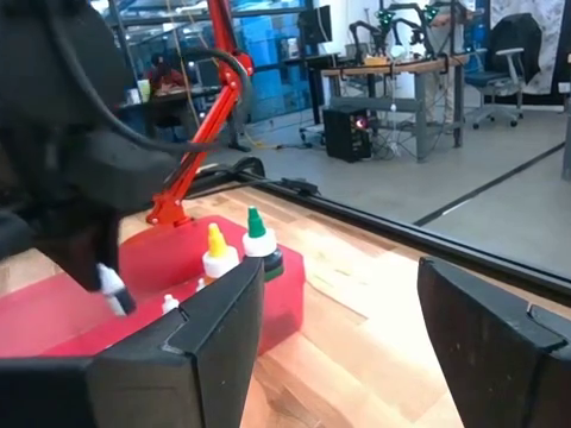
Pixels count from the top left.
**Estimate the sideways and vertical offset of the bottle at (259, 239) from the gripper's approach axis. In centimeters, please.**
Go 5.4cm to the left and 7.5cm down.

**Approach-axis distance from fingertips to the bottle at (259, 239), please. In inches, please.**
Looks like 7.7in.

